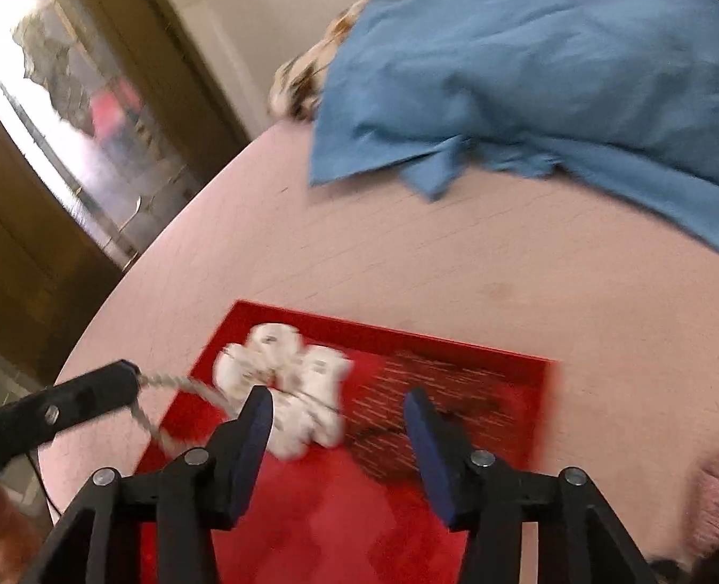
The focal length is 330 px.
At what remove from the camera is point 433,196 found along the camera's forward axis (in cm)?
32.4

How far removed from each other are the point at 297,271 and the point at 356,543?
0.782ft

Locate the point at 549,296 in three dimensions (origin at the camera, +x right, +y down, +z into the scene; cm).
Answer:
(14.1, 0.2, 21.4)

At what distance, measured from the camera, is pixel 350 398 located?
19.3 cm

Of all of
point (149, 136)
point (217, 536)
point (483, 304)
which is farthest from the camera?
point (149, 136)

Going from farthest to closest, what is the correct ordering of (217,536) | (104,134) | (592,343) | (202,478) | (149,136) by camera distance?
1. (149,136)
2. (104,134)
3. (592,343)
4. (217,536)
5. (202,478)

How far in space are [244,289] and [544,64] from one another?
395 mm

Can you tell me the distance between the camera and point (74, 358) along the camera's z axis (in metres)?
0.37

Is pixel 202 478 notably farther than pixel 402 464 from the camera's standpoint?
No

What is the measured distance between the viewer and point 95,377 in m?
0.09

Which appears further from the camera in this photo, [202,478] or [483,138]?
[483,138]

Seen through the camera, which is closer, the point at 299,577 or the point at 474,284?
the point at 299,577

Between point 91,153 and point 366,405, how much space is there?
0.91 metres

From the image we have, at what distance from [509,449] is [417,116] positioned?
0.36 meters

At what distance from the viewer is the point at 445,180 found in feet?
1.03

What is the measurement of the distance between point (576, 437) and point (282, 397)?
0.18 meters

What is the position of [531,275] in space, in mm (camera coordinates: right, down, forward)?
(135, -14, 231)

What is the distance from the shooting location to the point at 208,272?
0.36 meters

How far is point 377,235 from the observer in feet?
1.02

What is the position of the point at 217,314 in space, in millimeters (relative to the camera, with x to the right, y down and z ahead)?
(-142, 22, 306)

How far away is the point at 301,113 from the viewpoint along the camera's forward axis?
0.55 metres

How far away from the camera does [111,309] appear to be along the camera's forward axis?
40.6 cm

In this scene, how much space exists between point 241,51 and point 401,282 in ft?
3.27
